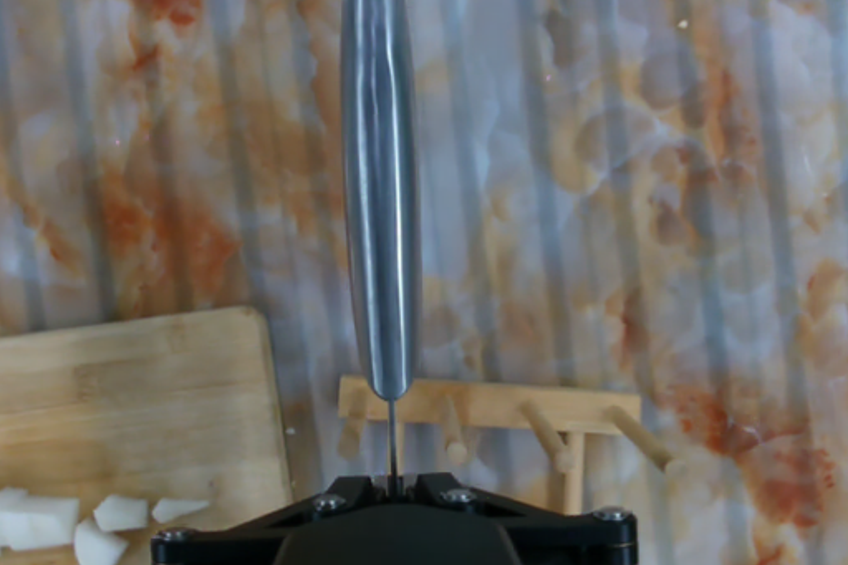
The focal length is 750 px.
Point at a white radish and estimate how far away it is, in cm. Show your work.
Pixel: (120, 514)
Endpoints: (95, 513), (146, 513)
Size in pixels = 146 - 95 = 51 px
Real size: about 2.5 cm
Distance from the camera = focal length * real size / size in pixels = 750 * 2.5 / 51 = 36.8 cm
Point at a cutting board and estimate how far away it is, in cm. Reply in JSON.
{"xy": [126, 410], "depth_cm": 39.4}
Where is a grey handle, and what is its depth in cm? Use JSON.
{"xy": [378, 57], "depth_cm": 16.0}
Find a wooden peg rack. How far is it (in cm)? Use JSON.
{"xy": [454, 405], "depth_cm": 39.5}
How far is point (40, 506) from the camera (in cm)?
37.9
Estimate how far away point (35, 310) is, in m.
0.409
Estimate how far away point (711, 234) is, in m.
0.400
